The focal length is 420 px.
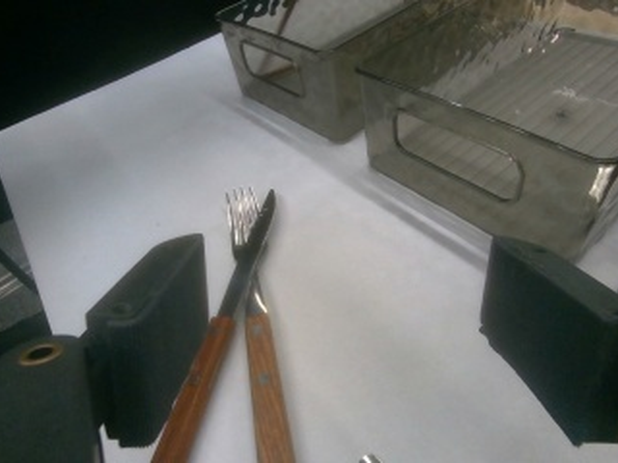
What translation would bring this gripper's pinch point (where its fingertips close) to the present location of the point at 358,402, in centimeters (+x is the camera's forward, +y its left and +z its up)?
(8.3, -1.5, -7.3)

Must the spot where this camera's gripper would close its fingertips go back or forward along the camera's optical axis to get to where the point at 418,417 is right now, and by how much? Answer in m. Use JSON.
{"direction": "forward", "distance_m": 0.074}

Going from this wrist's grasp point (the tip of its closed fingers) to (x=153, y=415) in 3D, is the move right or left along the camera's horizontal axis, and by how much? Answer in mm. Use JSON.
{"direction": "left", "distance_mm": 34}

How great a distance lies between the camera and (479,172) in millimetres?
282

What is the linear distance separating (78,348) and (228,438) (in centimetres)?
15.3

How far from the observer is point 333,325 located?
22.6 centimetres

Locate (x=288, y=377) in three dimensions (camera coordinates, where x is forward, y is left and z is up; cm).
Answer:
(21.0, 1.0, -7.3)

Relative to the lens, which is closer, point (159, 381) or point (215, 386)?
point (159, 381)

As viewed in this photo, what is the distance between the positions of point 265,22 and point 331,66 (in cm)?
15.9

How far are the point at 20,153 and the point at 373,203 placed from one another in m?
0.361

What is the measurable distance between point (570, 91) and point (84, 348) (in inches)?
14.85

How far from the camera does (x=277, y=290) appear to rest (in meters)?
0.248

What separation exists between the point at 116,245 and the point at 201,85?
222mm

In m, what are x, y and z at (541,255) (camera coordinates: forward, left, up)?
(0.086, -0.048, -0.005)

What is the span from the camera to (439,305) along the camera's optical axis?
0.223 m

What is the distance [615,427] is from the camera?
69mm

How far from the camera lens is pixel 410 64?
28.6cm

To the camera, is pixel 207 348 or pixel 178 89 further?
pixel 178 89

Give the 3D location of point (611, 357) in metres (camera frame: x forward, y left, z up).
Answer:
(0.066, -0.047, -0.020)

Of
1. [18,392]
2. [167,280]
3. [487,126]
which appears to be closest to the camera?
[18,392]

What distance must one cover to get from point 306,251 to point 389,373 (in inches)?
3.65

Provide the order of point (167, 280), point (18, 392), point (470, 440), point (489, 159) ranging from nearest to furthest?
1. point (18, 392)
2. point (167, 280)
3. point (470, 440)
4. point (489, 159)

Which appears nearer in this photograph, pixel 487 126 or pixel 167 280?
pixel 167 280

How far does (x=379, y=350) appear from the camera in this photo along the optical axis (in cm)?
21.2

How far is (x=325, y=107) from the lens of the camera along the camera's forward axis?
12.42 inches

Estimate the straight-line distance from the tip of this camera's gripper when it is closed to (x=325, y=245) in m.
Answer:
0.153

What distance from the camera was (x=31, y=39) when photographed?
2.883ft
